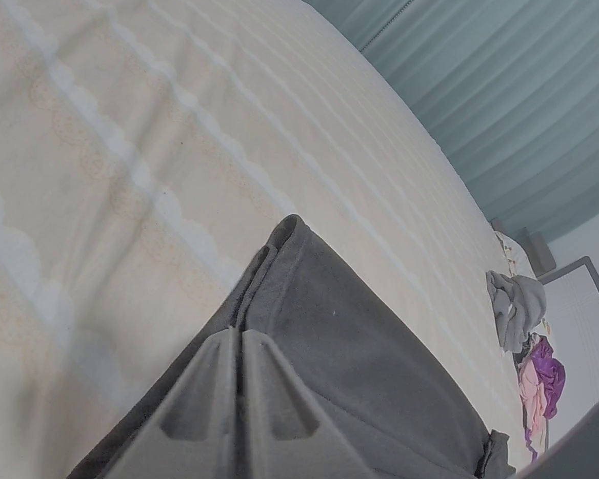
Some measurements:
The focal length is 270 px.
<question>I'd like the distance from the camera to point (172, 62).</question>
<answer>Looks like 6.8 inches.</answer>
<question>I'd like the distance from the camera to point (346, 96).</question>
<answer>Looks like 17.8 inches.</answer>
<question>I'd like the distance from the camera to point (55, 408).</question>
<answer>Looks like 2.5 inches.</answer>
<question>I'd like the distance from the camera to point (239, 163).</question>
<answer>Looks like 7.2 inches.</answer>
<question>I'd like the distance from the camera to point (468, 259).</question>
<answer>Looks like 22.1 inches.</answer>
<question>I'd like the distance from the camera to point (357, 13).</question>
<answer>Looks like 45.6 inches.</answer>
